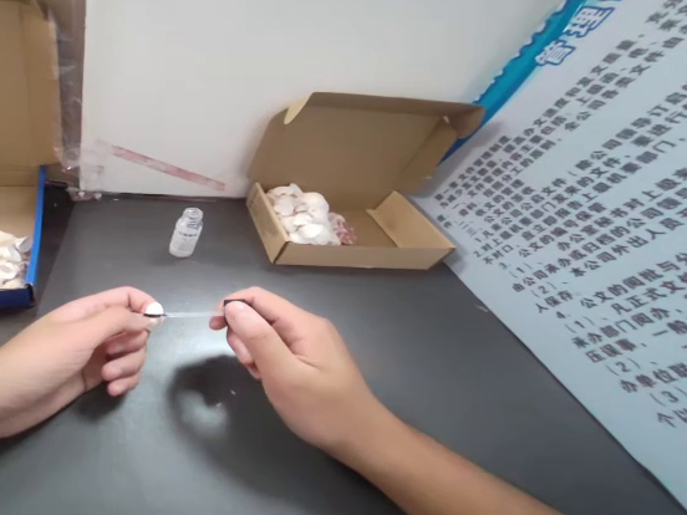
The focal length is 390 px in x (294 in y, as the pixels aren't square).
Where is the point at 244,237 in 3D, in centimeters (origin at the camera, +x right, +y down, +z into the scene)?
(-9.7, -2.5, 43.0)

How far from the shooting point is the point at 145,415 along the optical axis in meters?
0.252

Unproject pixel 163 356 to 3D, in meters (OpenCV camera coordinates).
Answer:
(-0.124, 0.099, 0.283)

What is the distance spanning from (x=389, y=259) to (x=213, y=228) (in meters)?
0.177

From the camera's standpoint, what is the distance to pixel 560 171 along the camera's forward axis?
16.93 inches

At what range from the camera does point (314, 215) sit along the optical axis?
386mm

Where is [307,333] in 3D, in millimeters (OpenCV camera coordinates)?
(-22, 57, 252)

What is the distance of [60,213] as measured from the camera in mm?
340

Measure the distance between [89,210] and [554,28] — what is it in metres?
0.480

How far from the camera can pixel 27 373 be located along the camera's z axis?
171mm

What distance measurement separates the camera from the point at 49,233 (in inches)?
12.25

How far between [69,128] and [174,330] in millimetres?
262

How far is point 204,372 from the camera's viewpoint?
0.958 ft

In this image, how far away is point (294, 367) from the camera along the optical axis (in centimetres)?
23.2

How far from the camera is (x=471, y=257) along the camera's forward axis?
499mm
